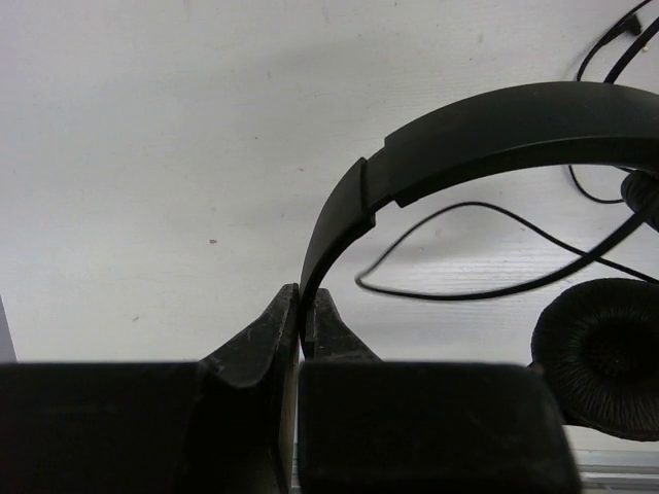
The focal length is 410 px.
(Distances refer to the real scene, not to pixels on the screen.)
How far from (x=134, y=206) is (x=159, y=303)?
3.80 inches

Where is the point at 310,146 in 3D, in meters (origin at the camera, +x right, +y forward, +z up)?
(-0.010, 0.343, 0.088)

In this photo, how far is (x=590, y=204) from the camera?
1.030 feet

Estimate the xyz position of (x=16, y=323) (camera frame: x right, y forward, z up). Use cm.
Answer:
(-32.9, 43.1, -7.9)

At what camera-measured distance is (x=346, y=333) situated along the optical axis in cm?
9.8

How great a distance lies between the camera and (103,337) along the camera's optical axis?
1.362ft

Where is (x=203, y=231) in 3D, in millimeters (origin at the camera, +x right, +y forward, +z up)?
(-110, 374, 18)

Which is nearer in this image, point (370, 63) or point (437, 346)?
point (370, 63)

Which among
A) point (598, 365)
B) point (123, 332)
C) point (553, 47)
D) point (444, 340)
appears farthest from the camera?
point (123, 332)

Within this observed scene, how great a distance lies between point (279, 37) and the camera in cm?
33.0

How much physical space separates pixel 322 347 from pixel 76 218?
0.393m

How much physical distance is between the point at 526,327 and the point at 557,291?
1.53 inches

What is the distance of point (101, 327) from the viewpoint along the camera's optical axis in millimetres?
413

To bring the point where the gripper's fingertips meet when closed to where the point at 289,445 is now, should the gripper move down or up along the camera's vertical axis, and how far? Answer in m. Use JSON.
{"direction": "down", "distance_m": 0.034}

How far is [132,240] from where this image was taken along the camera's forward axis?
38.8 centimetres

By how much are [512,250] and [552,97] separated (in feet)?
0.878

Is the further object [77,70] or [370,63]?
[77,70]

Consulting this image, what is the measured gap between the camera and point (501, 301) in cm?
34.0

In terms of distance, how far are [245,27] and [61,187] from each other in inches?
9.26

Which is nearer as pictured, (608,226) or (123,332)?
(608,226)

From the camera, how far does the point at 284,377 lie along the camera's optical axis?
8.9 centimetres

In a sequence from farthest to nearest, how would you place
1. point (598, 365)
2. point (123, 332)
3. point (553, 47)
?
point (123, 332) → point (553, 47) → point (598, 365)

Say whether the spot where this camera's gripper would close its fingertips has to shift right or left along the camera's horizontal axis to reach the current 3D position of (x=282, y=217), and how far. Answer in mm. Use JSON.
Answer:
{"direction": "left", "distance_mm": 29}

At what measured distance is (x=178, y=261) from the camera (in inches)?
15.13

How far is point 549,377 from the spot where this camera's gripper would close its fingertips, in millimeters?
115

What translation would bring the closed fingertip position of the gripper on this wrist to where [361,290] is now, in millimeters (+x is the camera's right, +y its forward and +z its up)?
(41, 210, -19)

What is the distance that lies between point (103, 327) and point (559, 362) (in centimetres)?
40.7
